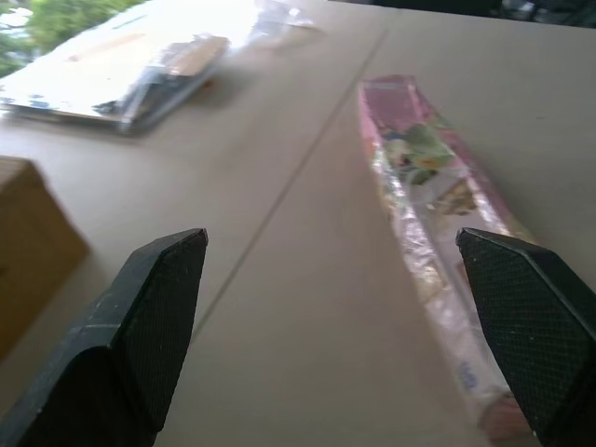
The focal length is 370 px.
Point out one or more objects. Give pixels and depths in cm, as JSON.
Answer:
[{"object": "pack", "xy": [428, 196], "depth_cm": 23.4}]

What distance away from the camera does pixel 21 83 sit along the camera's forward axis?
441mm

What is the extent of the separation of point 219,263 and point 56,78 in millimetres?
362

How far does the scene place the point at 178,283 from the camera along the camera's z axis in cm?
7.9

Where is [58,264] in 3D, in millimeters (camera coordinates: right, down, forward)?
(-171, 29, 259)

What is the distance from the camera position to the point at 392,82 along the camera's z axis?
12.92 inches

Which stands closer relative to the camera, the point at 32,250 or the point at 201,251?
the point at 201,251

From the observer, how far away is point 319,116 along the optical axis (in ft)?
1.335

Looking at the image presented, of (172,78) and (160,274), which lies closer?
(160,274)

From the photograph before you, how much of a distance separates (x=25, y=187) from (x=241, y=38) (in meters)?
0.447

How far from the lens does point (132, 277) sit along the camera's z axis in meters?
0.068

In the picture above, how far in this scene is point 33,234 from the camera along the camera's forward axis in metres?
0.239

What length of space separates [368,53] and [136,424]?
558 millimetres

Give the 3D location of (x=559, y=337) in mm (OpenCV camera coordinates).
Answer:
(45, 19, 63)

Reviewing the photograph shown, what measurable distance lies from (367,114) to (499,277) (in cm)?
24.6

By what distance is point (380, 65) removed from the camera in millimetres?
497

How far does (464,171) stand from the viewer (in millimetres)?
240
